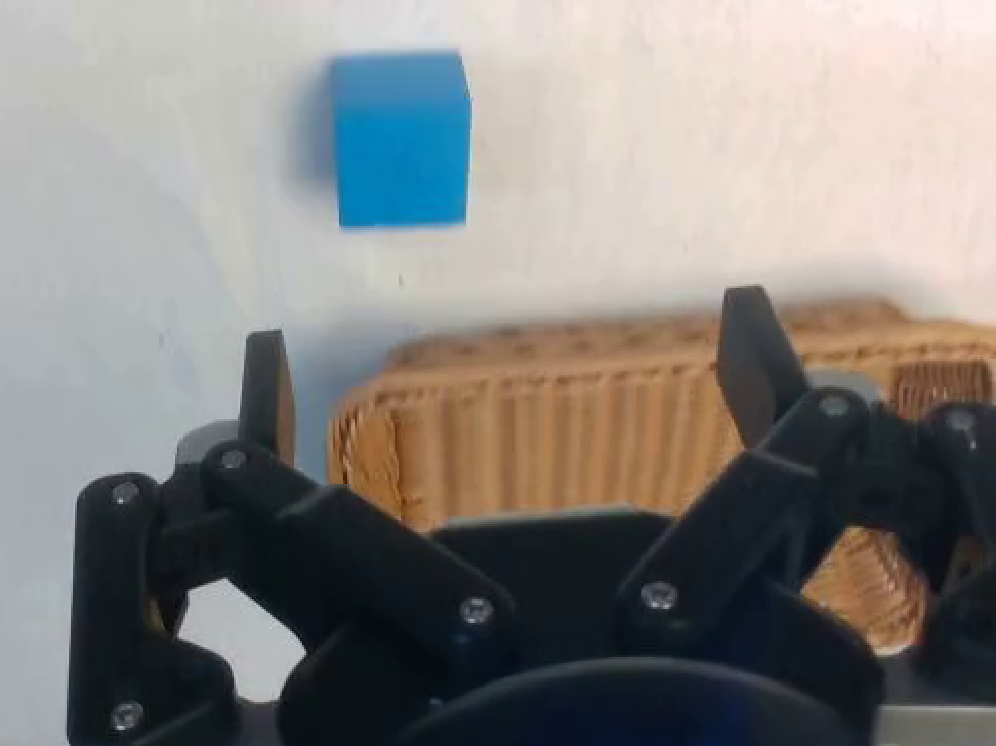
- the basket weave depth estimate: 57.9 centimeters
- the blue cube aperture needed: 4.9 centimeters
